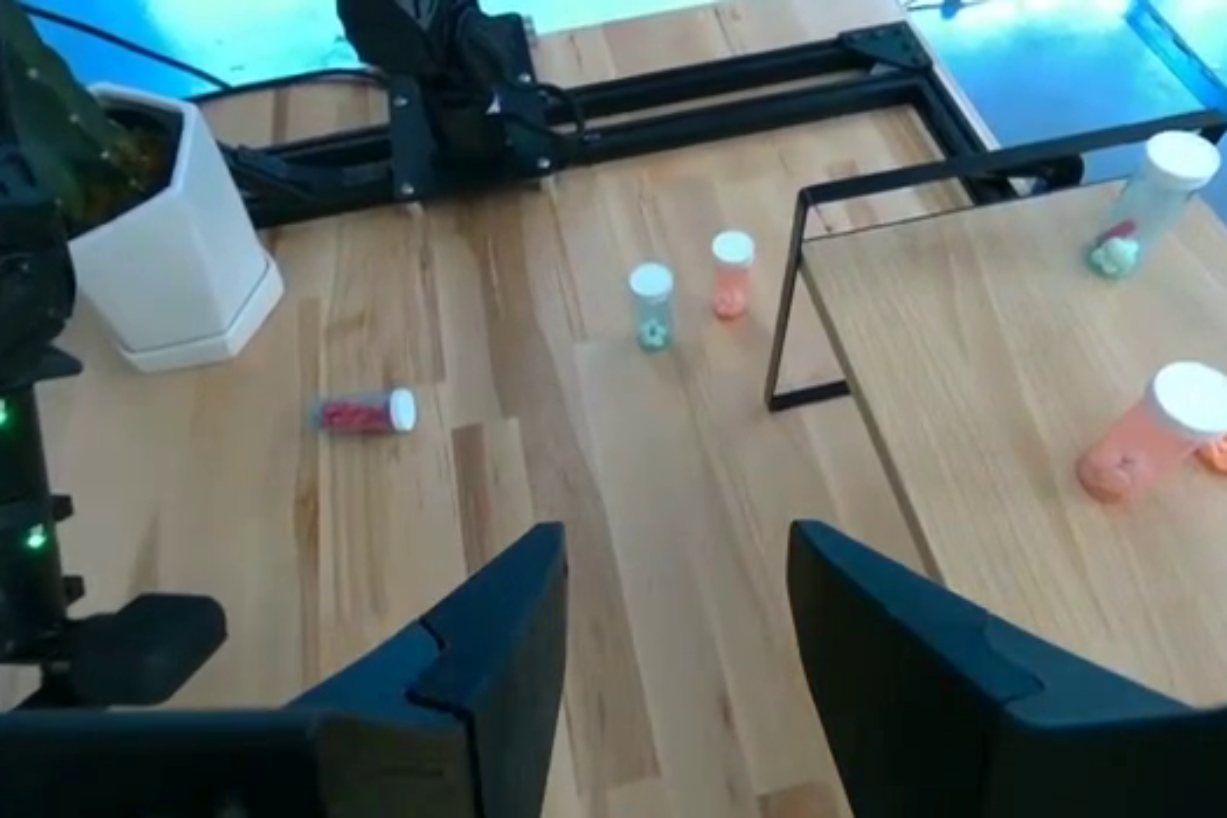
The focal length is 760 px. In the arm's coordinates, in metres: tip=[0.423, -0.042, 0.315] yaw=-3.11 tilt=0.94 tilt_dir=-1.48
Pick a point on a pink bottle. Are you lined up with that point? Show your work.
Pink bottle: pixel (1188, 412)
Spot straight below the gripper: (690, 806)
Gap right in the image ~ 0.164 m
Gap up in the image ~ 0.090 m
Image right, in the arm's axes = (cos(yaw), sin(yaw)) = (cos(-3.11), sin(-3.11)) = (-1.000, -0.032)
Image up, in the arm's axes = (-sin(yaw), cos(yaw)) = (0.032, -1.000)
Move = gap right * image right + gap up * image up = 0.164 * (-1.000, -0.032) + 0.090 * (0.032, -1.000) = (-0.161, -0.095) m
Goal = tip + move = (0.423, -0.042) + (-0.161, -0.095) = (0.262, -0.137) m
Length of the move = sqrt((-0.161)**2 + (-0.095)**2) = 0.187 m
Lined up (within 0.02 m)? 0.187 >= 0.02, so no
